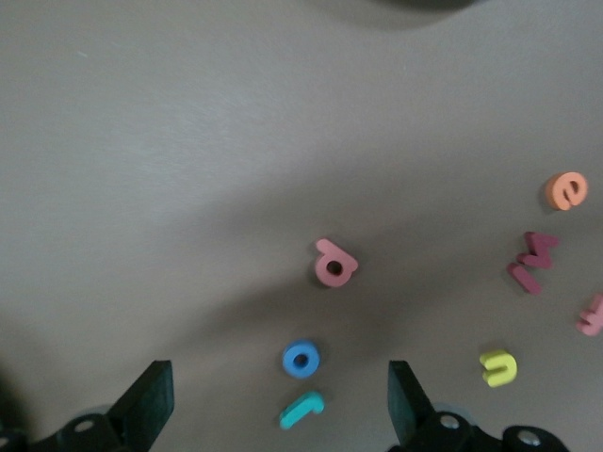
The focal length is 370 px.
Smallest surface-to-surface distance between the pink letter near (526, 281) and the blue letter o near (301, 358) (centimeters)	15
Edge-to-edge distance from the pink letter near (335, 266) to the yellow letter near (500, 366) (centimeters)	12
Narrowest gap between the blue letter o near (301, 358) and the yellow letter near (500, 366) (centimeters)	12
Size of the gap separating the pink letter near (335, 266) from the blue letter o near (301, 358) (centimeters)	4
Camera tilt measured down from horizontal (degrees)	80
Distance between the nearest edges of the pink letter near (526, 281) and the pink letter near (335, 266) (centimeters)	11
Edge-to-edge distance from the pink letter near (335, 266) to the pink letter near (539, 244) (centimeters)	12
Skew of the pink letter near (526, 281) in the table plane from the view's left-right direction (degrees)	42
